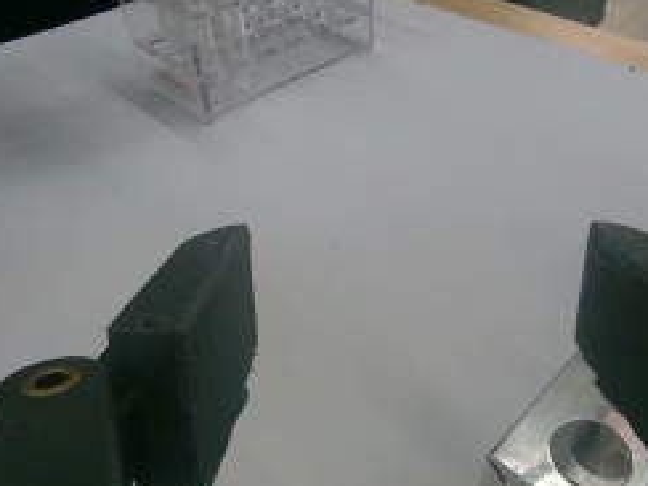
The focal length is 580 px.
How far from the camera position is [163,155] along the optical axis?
14.30 inches

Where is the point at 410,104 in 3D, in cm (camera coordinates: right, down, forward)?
(5.9, -9.3, 39.3)

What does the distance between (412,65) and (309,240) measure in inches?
8.05

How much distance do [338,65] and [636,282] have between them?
385 millimetres

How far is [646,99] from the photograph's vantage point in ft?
1.25

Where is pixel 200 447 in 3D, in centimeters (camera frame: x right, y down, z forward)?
(-1.5, 2.6, 7.3)

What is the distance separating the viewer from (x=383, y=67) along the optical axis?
17.09 inches

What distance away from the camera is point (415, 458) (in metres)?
0.20

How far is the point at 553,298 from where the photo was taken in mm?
257

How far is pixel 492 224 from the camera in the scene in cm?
29.7

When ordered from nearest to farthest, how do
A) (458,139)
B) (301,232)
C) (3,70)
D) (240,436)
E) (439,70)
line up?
(240,436) → (301,232) → (458,139) → (439,70) → (3,70)

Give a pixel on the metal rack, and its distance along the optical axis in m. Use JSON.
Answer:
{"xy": [556, 471], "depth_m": 0.124}

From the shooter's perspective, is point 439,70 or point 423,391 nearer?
point 423,391

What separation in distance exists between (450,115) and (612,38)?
22.9 cm

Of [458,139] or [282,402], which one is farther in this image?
[458,139]

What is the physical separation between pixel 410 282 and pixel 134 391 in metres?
0.21

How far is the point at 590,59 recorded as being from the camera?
1.400ft

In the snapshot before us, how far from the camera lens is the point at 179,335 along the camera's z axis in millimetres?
70
